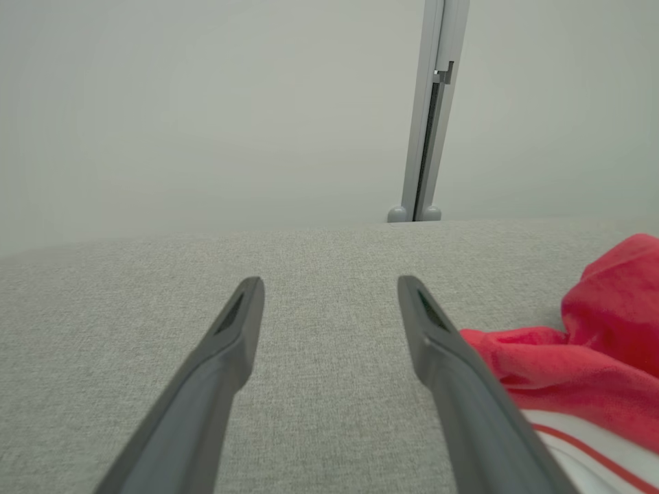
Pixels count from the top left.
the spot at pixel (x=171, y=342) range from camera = 21.3 cm
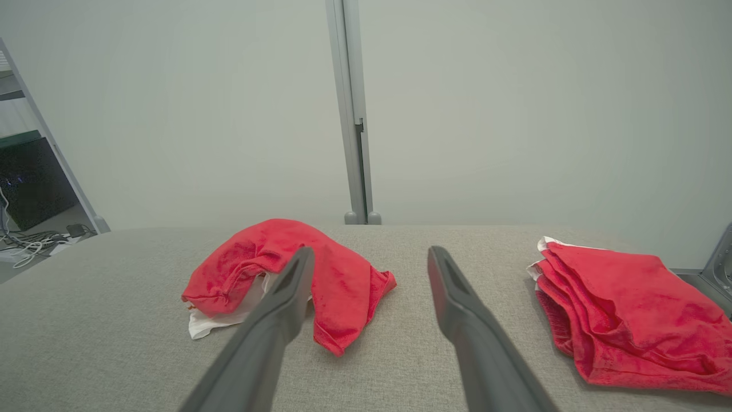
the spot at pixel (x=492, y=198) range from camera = 75.3 cm
